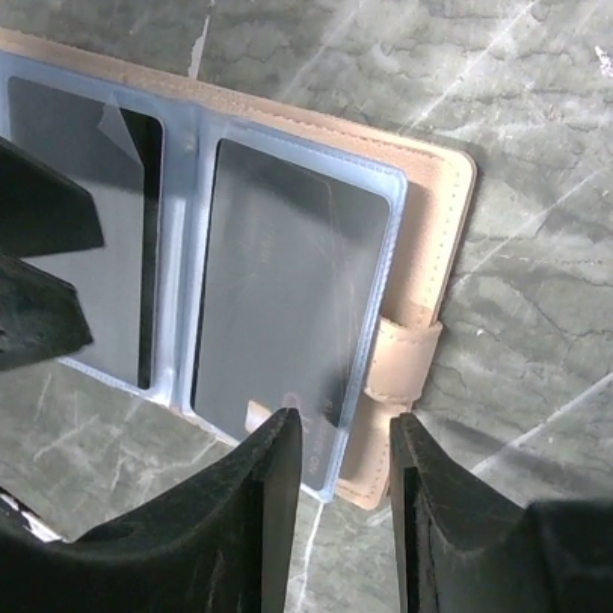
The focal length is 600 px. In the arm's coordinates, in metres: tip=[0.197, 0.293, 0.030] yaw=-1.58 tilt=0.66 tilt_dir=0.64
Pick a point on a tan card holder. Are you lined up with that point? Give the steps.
Tan card holder: at (441, 174)
Going straight down, the gripper lands at: (364, 408)
Gap right in the image ≈ 0.014 m
Gap up in the image ≈ 0.058 m
Image right, in the arm's axes = (cos(yaw), sin(yaw)) = (cos(-1.58), sin(-1.58)) = (-0.009, -1.000)
Image up, in the arm's axes = (-sin(yaw), cos(yaw)) = (1.000, -0.009)
Move = gap right · image right + gap up · image up = 0.014 · (-0.009, -1.000) + 0.058 · (1.000, -0.009) = (0.058, -0.015) m
Target = tip + move = (0.197, 0.293) + (0.058, -0.015) = (0.255, 0.278) m
Length of the move = √(0.058² + (-0.015)²) = 0.060 m
Lined up (within 0.02 m)? 0.060 ≥ 0.02, so no
